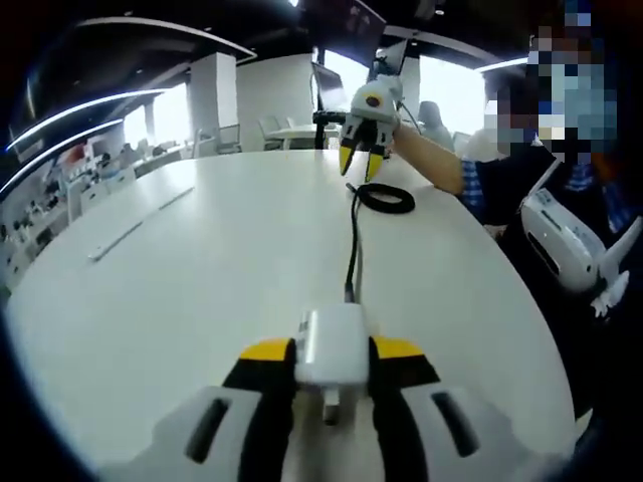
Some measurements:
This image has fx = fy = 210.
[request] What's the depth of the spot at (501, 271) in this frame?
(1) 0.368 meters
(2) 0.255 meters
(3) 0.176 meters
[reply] (3) 0.176 meters
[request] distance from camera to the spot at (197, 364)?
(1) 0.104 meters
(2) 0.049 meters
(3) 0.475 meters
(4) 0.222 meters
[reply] (1) 0.104 meters
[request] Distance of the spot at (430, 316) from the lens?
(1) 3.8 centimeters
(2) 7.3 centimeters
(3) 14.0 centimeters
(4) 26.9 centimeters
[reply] (3) 14.0 centimeters
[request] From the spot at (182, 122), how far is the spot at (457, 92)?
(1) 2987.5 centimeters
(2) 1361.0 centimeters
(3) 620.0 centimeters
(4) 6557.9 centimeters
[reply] (3) 620.0 centimeters
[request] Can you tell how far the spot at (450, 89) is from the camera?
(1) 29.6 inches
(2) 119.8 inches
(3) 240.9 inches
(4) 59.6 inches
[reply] (2) 119.8 inches
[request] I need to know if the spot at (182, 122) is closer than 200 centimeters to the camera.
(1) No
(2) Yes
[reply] (1) No
